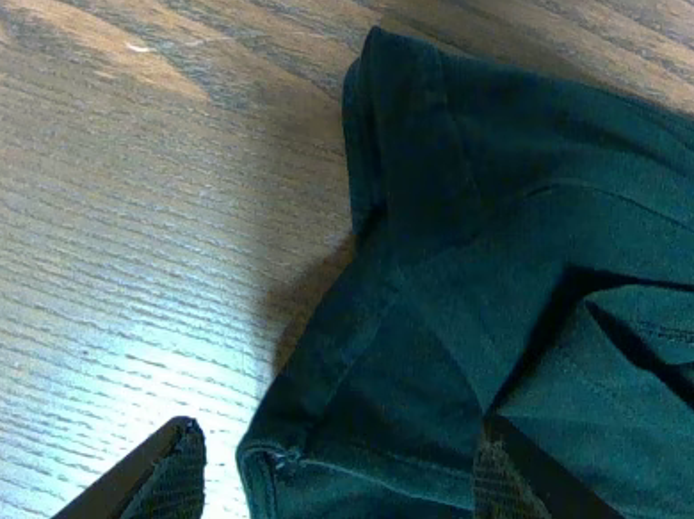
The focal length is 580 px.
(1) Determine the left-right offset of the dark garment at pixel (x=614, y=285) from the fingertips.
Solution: right by 3.3 in
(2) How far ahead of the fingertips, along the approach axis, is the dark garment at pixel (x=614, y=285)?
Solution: 3.0 in
